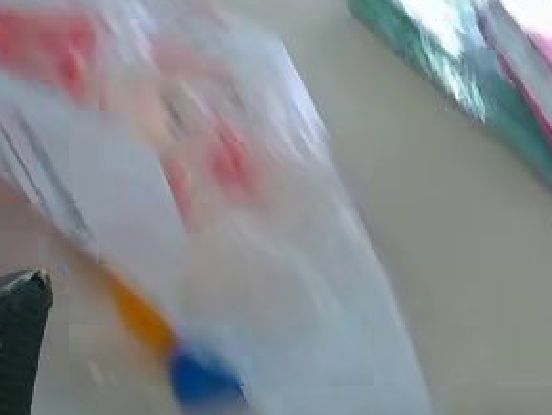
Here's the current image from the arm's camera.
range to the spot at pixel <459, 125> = 467 millimetres
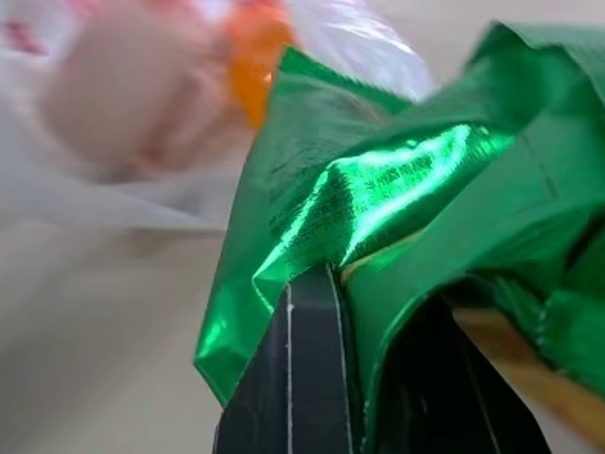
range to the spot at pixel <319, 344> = 68 millimetres
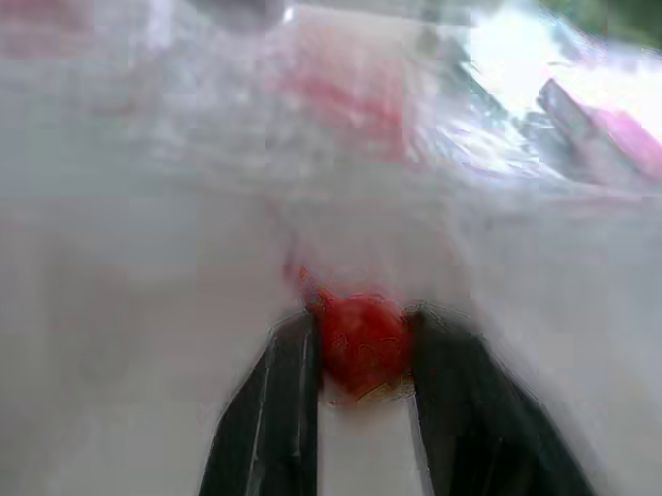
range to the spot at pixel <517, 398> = 67 millimetres
